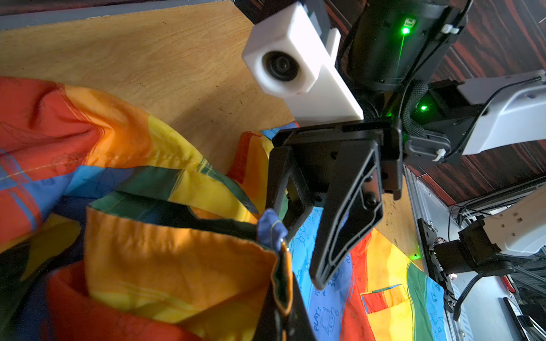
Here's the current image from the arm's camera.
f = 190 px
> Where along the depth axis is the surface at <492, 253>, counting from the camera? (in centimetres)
36.5 centimetres
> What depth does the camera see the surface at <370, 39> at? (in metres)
0.148 metres
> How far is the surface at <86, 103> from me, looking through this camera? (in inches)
6.0 inches
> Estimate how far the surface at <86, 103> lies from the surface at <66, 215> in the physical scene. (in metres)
0.083 metres
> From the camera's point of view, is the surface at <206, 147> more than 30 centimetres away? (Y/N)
N
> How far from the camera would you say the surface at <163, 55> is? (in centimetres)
27.7 centimetres
